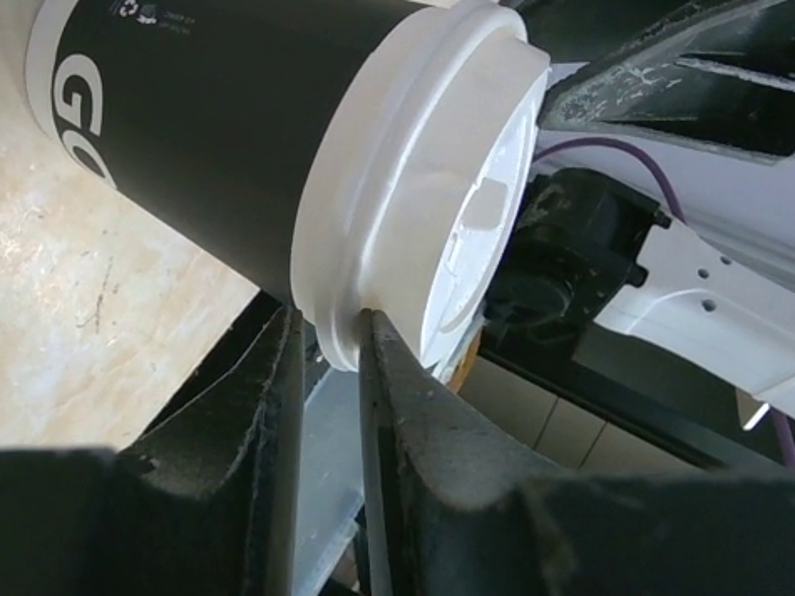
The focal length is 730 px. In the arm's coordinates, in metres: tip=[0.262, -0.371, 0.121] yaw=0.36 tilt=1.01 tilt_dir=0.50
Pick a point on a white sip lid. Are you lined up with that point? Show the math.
White sip lid: pixel (409, 205)
Going straight down, the gripper lands at: (240, 279)
Gap right in the image ≈ 0.010 m
Gap up in the image ≈ 0.030 m
Image right, in the arm's axes = (cos(yaw), sin(yaw)) = (cos(0.36), sin(0.36)) = (0.936, 0.352)
Image up, in the arm's axes = (-sin(yaw), cos(yaw)) = (-0.352, 0.936)
Move = gap right · image right + gap up · image up = 0.010 · (0.936, 0.352) + 0.030 · (-0.352, 0.936) = (-0.001, 0.032) m
New position = tip + move = (0.262, -0.371) + (-0.001, 0.032) = (0.261, -0.339) m
Length of the move = √((-0.001)² + 0.032²) = 0.032 m
Lined up (within 0.02 m)? 0.032 ≥ 0.02, so no
